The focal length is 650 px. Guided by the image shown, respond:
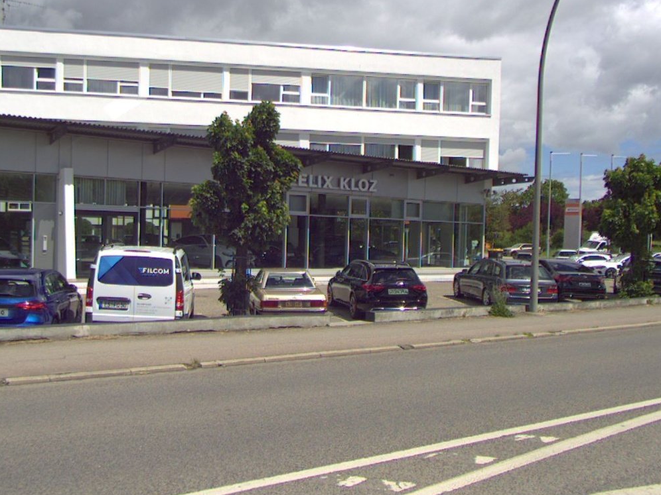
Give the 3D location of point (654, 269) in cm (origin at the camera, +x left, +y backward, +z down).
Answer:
(-1178, -2643, 78)

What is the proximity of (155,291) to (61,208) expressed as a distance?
10902 millimetres

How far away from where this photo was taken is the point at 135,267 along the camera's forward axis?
11402 millimetres

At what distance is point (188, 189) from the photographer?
13.4 meters

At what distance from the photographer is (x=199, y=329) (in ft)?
34.7

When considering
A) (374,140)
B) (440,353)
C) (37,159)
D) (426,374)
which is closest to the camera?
(426,374)

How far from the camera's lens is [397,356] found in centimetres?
945

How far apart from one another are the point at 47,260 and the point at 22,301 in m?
11.8

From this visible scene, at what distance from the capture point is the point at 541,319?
1473 cm

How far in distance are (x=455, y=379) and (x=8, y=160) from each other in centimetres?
1738

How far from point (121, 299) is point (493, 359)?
6.35 meters

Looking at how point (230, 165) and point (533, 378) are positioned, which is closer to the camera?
point (533, 378)

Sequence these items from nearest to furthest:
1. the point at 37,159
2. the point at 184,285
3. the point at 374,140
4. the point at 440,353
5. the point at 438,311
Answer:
1. the point at 440,353
2. the point at 184,285
3. the point at 438,311
4. the point at 37,159
5. the point at 374,140

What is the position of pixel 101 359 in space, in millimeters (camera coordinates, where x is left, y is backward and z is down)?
(2784, -7630, 1318)

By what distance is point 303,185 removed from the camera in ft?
92.4

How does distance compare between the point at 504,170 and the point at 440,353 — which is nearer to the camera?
the point at 440,353

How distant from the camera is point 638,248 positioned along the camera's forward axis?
83.5 ft

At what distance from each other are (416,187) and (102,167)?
15.9 meters

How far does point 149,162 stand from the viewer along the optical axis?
23243 millimetres

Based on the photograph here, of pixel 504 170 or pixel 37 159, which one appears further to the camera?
pixel 504 170

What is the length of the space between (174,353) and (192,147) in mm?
17042

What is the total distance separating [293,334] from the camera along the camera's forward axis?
1052 centimetres

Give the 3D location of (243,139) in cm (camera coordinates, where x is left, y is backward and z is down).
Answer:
(180, -1338, -215)
